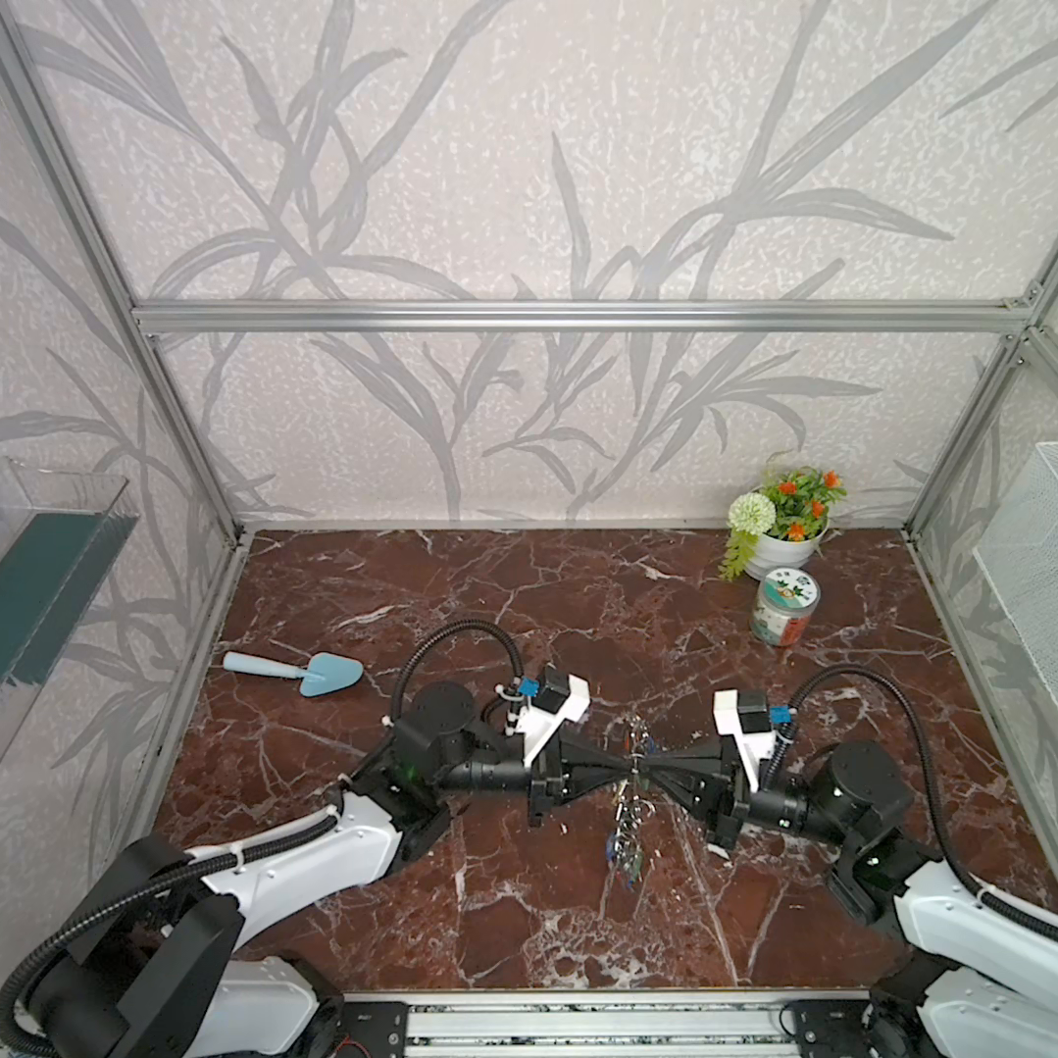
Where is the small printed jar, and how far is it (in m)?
(785, 598), 1.035 m
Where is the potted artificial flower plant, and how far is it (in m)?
(780, 524), 1.062 m
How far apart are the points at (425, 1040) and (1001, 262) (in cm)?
116.9
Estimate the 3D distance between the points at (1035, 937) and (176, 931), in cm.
57.4
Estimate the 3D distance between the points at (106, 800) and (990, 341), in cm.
135.9
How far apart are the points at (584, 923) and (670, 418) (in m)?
0.734
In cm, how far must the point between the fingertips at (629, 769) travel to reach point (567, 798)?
6.7
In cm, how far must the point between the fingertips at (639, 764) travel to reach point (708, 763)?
6.9
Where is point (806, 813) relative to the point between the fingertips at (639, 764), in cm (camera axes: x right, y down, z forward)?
14.7, 3.3, -4.8
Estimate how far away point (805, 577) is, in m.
1.058
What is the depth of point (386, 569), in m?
1.194
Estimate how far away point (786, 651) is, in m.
1.082
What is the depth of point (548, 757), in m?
0.674
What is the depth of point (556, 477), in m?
1.216
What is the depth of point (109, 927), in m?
0.440
